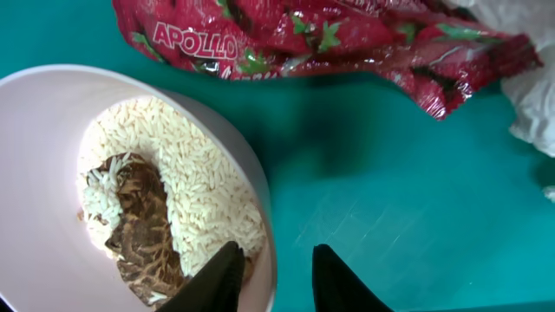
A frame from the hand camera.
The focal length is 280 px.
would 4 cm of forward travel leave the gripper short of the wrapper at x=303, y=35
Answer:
No.
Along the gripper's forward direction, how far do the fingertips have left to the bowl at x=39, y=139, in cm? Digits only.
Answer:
3.8
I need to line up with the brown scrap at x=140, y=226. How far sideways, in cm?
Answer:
left 5.8
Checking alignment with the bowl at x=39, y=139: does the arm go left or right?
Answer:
left
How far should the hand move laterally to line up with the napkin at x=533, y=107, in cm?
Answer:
right 6.9
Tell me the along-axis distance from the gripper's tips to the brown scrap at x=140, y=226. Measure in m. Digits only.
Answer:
0.024
